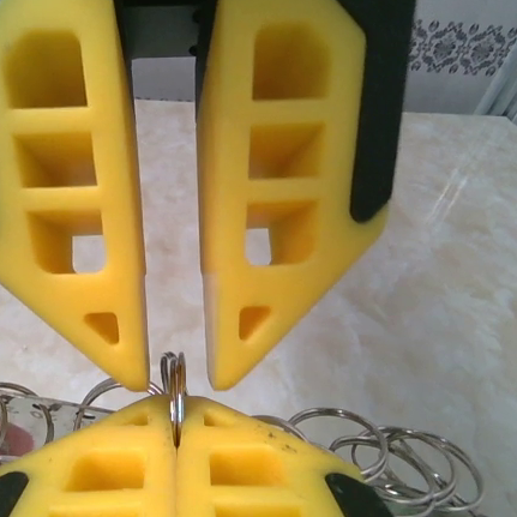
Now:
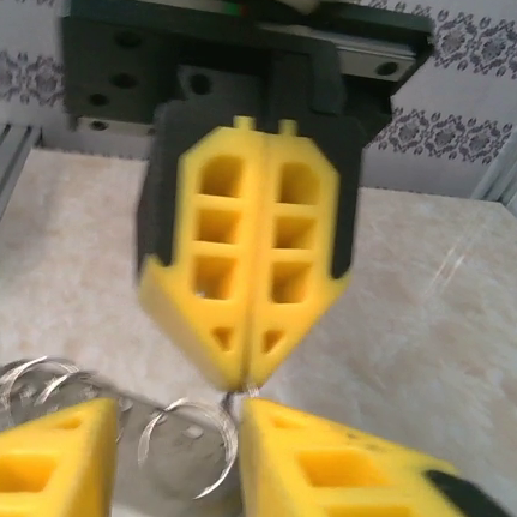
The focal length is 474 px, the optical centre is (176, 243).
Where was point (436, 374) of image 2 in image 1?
[440, 299]
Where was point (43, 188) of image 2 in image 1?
hidden
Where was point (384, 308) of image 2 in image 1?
[383, 235]
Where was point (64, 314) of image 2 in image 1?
hidden
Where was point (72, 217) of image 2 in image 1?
hidden
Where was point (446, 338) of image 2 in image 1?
[450, 261]
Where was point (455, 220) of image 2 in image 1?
[457, 138]
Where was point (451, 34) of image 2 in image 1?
out of view
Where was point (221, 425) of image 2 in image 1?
hidden
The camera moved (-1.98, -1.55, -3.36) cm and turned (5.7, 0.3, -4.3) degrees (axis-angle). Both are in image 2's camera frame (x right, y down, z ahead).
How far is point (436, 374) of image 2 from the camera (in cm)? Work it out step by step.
Same point in image 1: (440, 299)
Lens distortion: small
Without the rotation = (440, 299) rotated by (-5.7, -0.3, 4.3) degrees = (435, 367)
Parallax in y = 367 - 374 = -7 px, too small to triangulate
Depth by eye ≈ 42.6 cm
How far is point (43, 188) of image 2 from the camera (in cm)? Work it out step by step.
Same point in image 1: hidden, so can't triangulate
Depth by eye ≈ 56.3 cm
